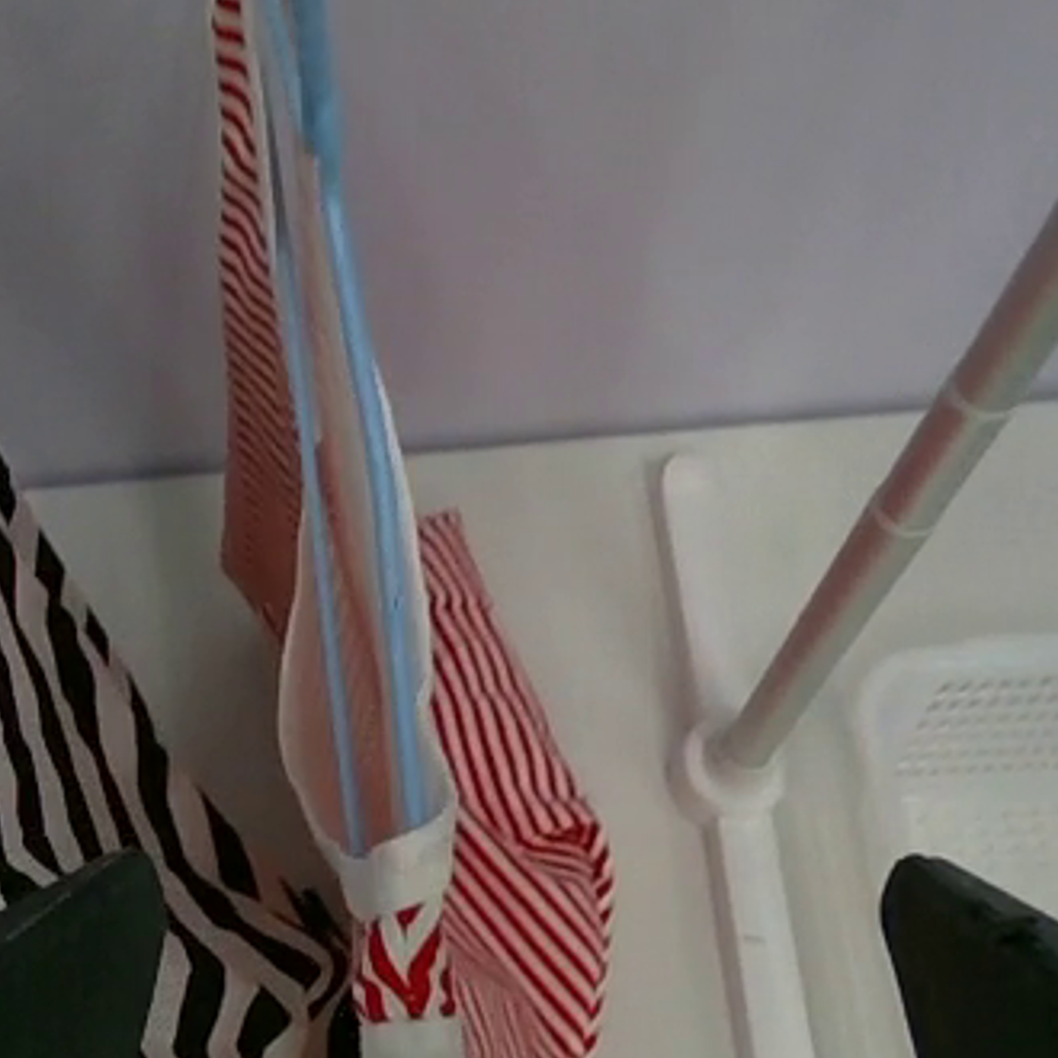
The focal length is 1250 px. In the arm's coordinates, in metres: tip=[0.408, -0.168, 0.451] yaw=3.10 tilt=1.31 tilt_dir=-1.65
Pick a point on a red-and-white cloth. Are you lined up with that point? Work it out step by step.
Red-and-white cloth: pixel (533, 889)
Spot straight below the gripper: (460, 1032)
Error right in the image: about 0.058 m
Error up in the image: about 0.130 m
Image right, in the arm's axes = (cos(yaw), sin(yaw)) = (cos(3.10), sin(3.10)) = (-0.999, 0.042)
Image up, in the arm's axes = (-sin(yaw), cos(yaw)) = (-0.042, -0.999)
Move = error right * image right + error up * image up = 0.058 * (-0.999, 0.042) + 0.130 * (-0.042, -0.999) = (-0.063, -0.127) m
Goal = tip + move = (0.408, -0.168) + (-0.063, -0.127) = (0.345, -0.295) m
Distance to move = sqrt((-0.063)^2 + (-0.127)^2) = 0.142 m
Lined up (within 0.02 m)? 0.142 >= 0.02, so no
